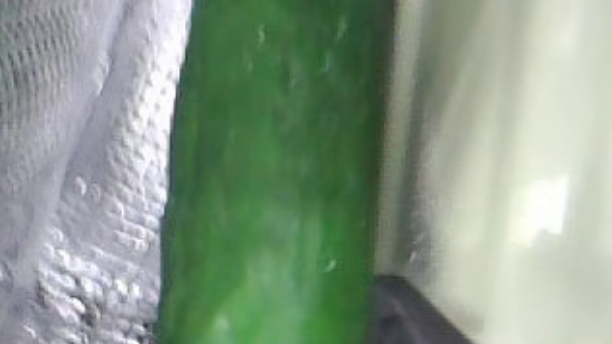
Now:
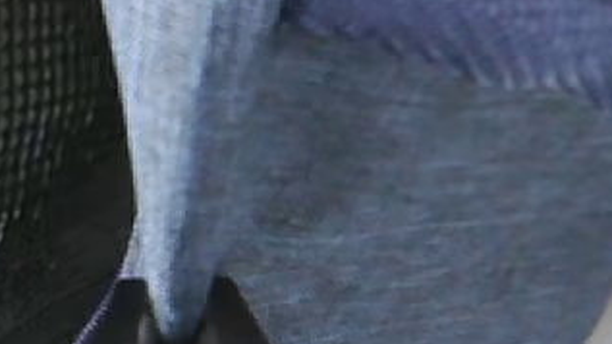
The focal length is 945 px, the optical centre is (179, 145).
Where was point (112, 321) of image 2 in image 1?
on the gripper
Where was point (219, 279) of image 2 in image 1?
on the gripper
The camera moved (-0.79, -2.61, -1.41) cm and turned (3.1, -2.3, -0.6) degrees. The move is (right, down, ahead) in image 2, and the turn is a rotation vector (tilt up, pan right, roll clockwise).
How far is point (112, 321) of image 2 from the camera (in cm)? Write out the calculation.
Same point in image 1: it moves with the camera, so can't triangulate
Estimated depth ≈ 10.3 cm
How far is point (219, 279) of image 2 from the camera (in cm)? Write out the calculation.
Same point in image 1: it moves with the camera, so can't triangulate
Estimated depth ≈ 11.5 cm
